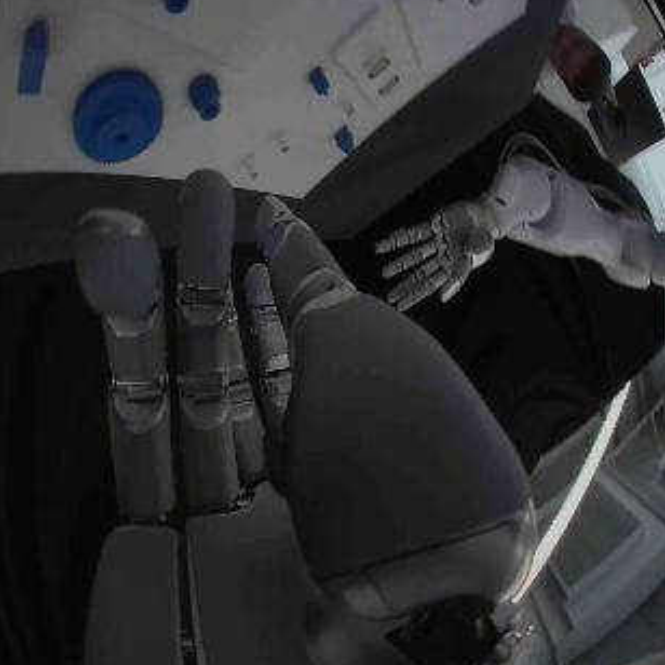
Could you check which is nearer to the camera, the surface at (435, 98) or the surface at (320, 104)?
surface at (320, 104)

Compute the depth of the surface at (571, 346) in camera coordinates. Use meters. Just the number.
0.930

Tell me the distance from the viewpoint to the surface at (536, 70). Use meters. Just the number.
0.385

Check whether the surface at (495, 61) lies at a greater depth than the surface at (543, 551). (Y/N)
N.

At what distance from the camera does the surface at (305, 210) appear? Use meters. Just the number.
0.483

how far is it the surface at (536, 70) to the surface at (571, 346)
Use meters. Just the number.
0.902

